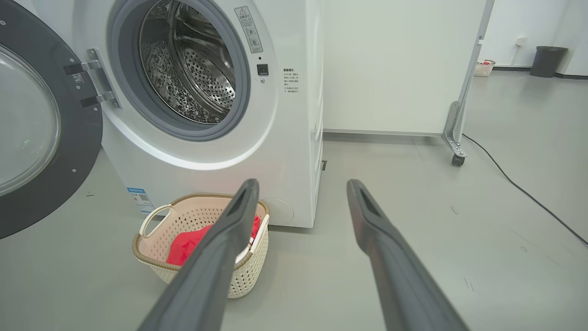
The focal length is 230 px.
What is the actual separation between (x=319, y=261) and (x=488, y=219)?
528 millimetres

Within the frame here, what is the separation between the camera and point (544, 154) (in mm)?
932

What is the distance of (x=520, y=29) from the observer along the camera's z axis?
2185 millimetres

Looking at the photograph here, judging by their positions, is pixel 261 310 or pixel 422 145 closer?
pixel 261 310

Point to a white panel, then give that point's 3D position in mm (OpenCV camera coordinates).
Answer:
(390,69), at (396, -386, 899)

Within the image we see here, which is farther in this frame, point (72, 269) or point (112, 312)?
point (72, 269)

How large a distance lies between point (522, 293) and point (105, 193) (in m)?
1.317

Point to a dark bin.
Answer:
[547,61]

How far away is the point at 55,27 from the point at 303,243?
0.742 metres

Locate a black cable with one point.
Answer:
[518,187]

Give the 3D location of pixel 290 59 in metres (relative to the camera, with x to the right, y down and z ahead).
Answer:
(-0.003, -0.187, 0.397)

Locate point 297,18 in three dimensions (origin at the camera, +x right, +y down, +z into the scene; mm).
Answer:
(9, -238, 362)

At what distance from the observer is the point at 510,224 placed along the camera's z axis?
627mm

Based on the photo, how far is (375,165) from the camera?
933 millimetres

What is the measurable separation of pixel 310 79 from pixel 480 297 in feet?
1.908

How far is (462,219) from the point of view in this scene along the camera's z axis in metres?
0.659

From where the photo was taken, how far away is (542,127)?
1160 mm

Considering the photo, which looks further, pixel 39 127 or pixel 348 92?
pixel 348 92

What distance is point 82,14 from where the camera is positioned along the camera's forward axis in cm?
41.7

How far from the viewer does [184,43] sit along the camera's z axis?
2.450 feet
